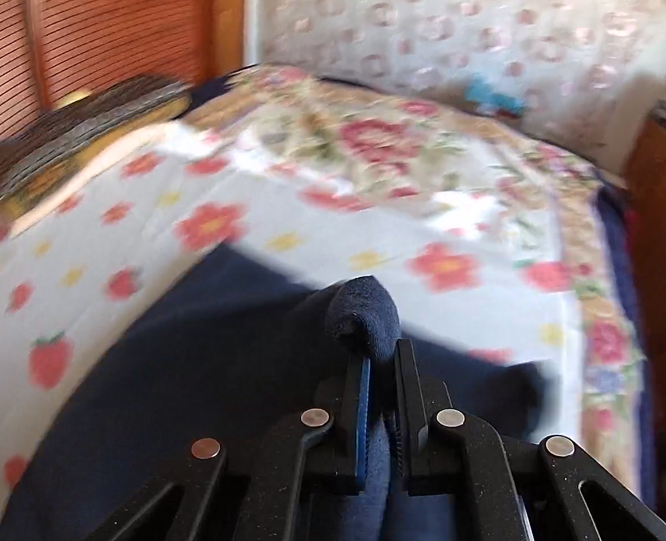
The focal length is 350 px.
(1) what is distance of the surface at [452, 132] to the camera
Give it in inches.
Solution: approximately 44 in
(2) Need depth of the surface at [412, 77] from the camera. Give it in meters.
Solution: approximately 1.74 m
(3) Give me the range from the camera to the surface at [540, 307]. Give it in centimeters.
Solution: approximately 29 cm
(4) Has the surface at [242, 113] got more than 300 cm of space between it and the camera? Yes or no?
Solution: no
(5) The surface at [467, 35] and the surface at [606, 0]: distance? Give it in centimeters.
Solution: approximately 81 cm
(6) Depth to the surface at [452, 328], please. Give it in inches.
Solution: approximately 11 in
